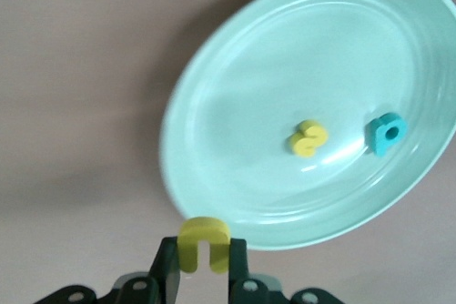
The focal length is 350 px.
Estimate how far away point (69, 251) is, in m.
0.256
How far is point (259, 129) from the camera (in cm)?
22.5
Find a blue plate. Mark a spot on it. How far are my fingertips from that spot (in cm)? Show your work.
Where the fingertips would meet: at (205, 259), depth ≈ 16.4 cm
Blue plate: at (345, 47), depth ≈ 20.7 cm
Forward = object depth − fingertip depth = 20.7 − 16.4 = 4.3 cm
Right of the fingertips ≈ 7.9 cm
Down from the fingertips ≈ -10.9 cm
Straight-line distance = √(forward² + right² + down²) = √(4.3² + 7.9² + (-10.9)²) = 14.1 cm
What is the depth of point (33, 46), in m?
0.173
